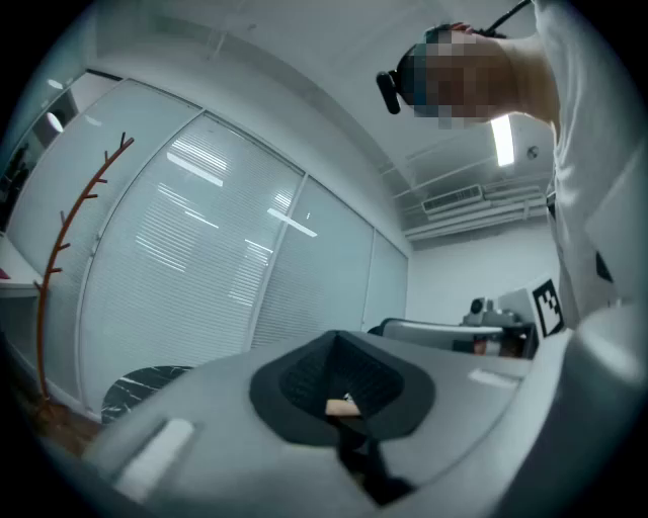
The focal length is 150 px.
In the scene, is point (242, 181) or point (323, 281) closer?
point (242, 181)

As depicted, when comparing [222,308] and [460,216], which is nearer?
[222,308]

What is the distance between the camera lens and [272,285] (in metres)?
1.056

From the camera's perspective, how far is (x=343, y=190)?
5.555 ft

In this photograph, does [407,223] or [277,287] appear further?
[407,223]

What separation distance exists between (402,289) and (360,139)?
2.483m

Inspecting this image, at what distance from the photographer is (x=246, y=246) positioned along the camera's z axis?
98.4 cm

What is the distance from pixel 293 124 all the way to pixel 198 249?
156.1 centimetres

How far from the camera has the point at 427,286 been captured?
2269 mm

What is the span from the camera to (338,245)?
1528 mm

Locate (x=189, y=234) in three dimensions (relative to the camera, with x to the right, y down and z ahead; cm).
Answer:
(-84.8, -15.1, 75.4)

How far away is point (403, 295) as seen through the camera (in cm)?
230.4

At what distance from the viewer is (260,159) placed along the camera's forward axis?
1105 millimetres

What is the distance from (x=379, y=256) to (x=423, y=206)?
1.080 m

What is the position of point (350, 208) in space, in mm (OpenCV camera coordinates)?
(283, -586, 1736)

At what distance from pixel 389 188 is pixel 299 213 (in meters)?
2.002

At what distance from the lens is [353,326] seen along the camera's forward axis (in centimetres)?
151.3
